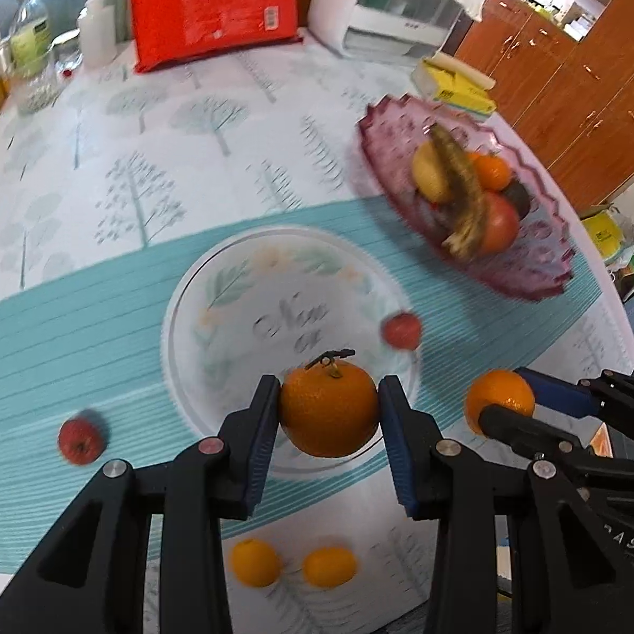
Operator: Would 'it's to the left of the browned banana' be a correct hint for locating the stemmed mandarin located at (329, 408) in this photo?
a. no b. yes
Robot: b
Operator: If a waterline drawn on the image rose steadily from its bottom edge, which of the stemmed mandarin located at (329, 408) or the browned banana would it reach first?
a. the stemmed mandarin b. the browned banana
Robot: a
Operator: To touch the browned banana, would the camera have to travel farther than the stemmed mandarin located at (329, 408) is from it?
a. yes b. no
Robot: a
Operator: If the photo is rotated 180 degrees, on which side of the stemmed mandarin located at (329, 408) does the browned banana appear, left or right?
a. right b. left
Robot: b
Operator: To slide the white printed plate located at (219, 309) toward the centre of the photo, which side of it should I push, left or right?
a. right b. left
Robot: b
